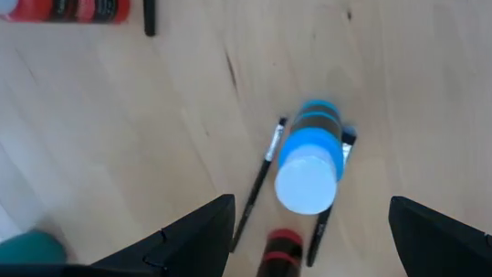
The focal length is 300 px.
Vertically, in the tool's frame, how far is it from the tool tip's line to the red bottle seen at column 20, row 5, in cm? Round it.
up 7cm
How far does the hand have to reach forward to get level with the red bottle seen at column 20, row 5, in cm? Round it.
6cm
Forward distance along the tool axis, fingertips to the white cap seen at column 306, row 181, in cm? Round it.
2cm
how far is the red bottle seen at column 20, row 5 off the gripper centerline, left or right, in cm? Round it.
left 13cm
